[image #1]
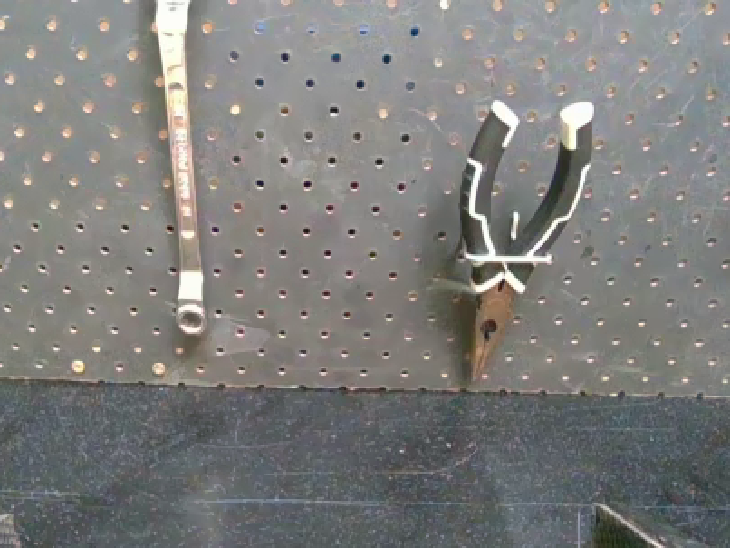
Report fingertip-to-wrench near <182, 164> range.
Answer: 9.8 inches
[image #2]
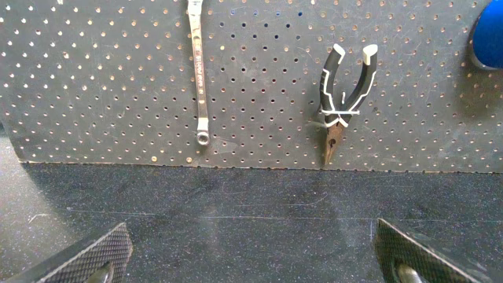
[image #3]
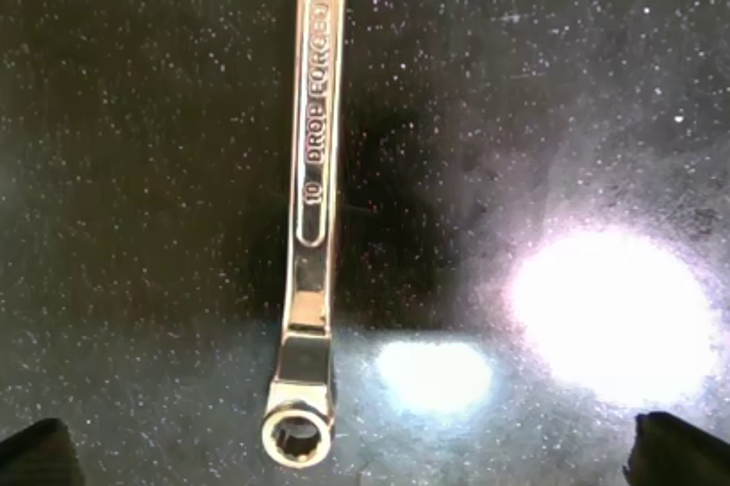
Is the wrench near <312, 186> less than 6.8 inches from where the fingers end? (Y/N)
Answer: Y
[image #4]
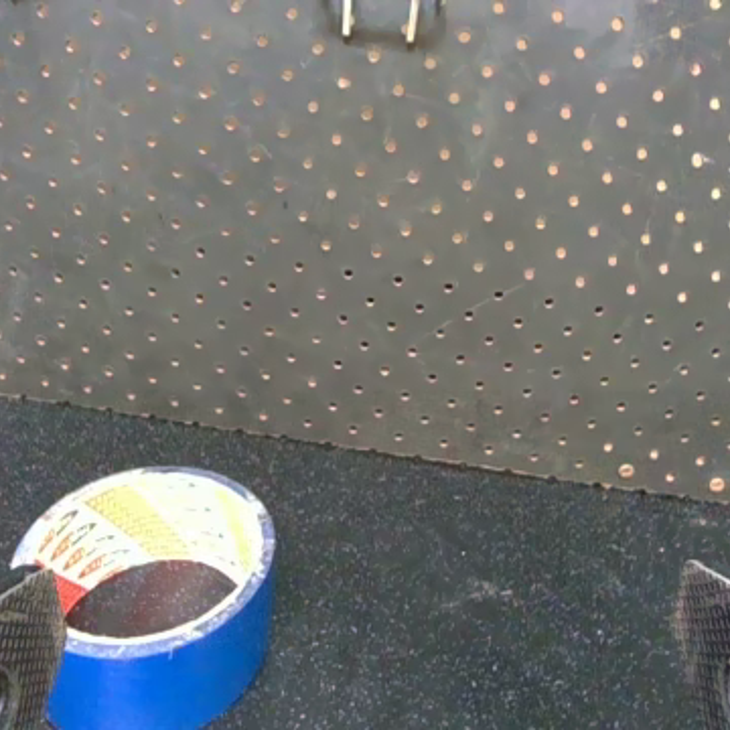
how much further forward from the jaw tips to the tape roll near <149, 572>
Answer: 5.4 inches
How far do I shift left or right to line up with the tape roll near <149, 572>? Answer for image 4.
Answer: left 3.9 inches
